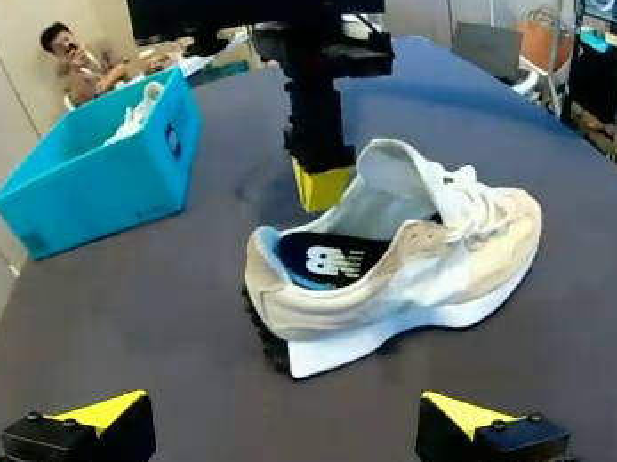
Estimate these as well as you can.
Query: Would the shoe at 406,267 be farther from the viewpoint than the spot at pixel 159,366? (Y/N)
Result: N.
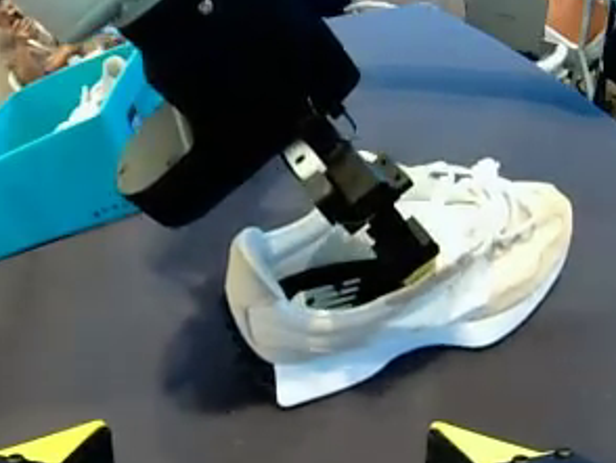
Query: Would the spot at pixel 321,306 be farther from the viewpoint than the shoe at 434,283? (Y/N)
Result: Y.
